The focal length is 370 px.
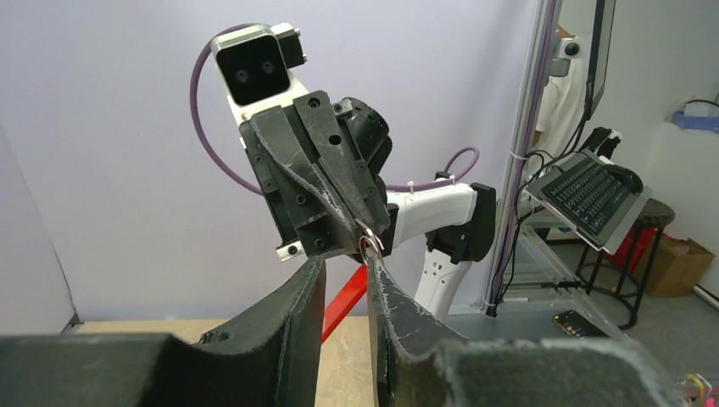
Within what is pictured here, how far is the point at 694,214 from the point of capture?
2.315 metres

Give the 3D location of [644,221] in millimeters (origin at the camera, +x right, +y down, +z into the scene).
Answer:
(1581, 85, 2036)

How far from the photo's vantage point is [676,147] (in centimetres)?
243.1

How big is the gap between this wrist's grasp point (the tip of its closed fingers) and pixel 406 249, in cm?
75.1

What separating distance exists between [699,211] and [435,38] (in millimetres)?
2578

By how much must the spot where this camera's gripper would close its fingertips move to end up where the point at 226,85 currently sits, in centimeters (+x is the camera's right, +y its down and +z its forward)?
(-8.5, -10.6, 9.4)

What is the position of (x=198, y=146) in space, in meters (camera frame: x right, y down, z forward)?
(-0.346, -0.125, 0.754)

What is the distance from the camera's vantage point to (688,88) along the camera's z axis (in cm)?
237.8

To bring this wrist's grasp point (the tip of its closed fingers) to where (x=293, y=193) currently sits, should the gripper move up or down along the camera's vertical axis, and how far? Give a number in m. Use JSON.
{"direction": "up", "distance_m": 0.032}

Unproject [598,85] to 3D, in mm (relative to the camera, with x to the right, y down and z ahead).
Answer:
(367, -191, 568)

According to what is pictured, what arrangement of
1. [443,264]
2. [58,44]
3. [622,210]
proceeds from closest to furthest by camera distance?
[443,264]
[58,44]
[622,210]

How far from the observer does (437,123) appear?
752mm

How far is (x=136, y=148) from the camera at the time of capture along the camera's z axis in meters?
0.749

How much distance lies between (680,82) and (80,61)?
3.145 meters

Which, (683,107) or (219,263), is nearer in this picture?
(219,263)

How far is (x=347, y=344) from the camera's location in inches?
32.86

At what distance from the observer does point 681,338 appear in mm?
1967

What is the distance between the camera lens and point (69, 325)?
881 millimetres

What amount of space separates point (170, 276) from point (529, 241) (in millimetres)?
1118

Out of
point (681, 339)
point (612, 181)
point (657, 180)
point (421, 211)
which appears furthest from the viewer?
point (657, 180)

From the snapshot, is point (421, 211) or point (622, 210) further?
point (622, 210)

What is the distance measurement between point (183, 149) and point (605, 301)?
2.440 meters

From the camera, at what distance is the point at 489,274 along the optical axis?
904mm

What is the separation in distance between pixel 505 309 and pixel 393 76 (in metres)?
0.649

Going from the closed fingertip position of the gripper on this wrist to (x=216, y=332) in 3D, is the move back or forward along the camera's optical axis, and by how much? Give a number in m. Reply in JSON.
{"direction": "back", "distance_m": 0.073}

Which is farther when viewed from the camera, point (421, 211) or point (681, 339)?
point (681, 339)

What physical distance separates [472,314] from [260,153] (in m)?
0.836
